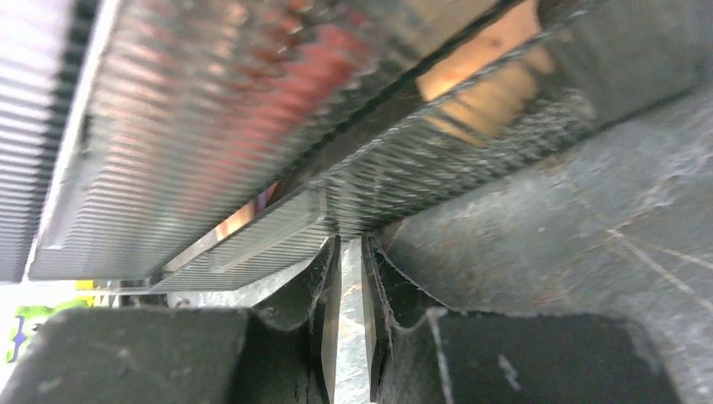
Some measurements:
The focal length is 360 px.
Check which of the spot at pixel <457, 62> and the spot at pixel <277, 264> is farther from the camera.
Answer:
The spot at pixel <277, 264>
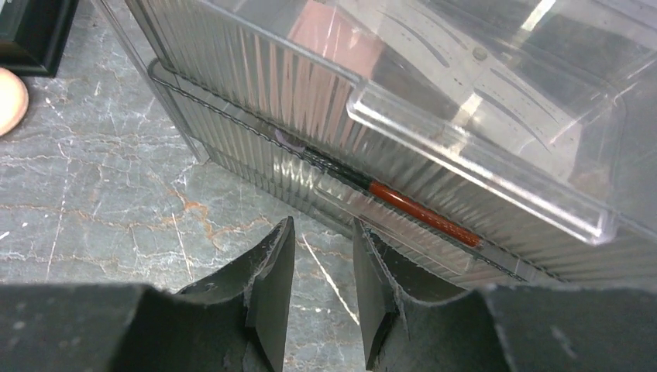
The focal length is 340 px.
Check which of the spot at pixel <219, 286> and the spot at pixel <135, 240> is farther from the camera.
Answer:
The spot at pixel <135, 240>
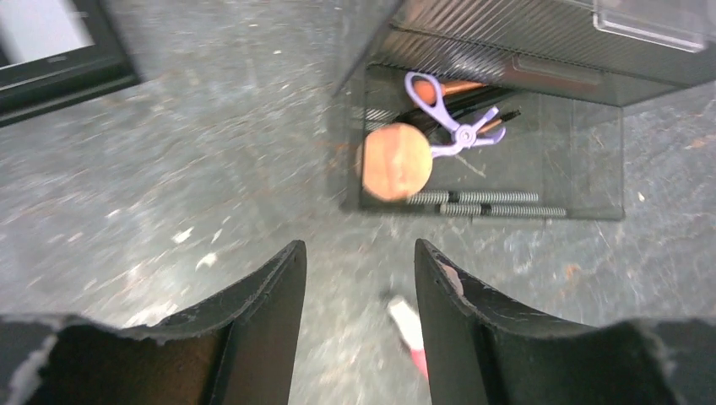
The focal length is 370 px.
Check which of the spot at pixel <227, 83> and the spot at pixel <537, 38> is farther from the camera.
Answer:
The spot at pixel <227, 83>
